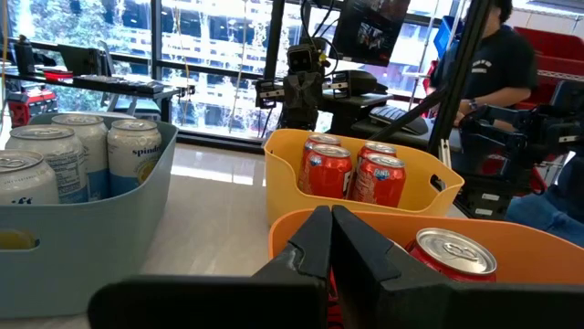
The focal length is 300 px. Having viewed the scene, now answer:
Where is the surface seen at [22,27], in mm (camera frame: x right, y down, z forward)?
(-2661, -1363, 2865)

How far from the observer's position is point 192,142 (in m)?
0.771

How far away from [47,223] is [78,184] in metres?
0.150

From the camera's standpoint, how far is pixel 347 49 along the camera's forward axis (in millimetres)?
1082

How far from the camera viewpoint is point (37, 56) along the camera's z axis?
6.048 feet

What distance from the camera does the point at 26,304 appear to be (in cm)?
24.2

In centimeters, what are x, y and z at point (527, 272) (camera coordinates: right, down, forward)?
(22.4, 10.1, 28.0)

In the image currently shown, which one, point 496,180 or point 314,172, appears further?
point 496,180

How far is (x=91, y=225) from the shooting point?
8.96 inches

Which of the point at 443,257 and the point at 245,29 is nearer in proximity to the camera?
the point at 443,257

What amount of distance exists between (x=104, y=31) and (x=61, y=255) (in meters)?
3.521

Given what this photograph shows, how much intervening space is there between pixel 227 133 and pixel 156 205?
1.752 feet

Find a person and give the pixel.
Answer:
(489, 63)

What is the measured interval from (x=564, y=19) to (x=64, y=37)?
4512mm

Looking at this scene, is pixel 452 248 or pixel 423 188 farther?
pixel 423 188

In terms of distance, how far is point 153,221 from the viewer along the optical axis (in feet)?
1.137

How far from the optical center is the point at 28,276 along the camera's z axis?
23.0 centimetres

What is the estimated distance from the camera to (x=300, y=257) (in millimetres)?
66
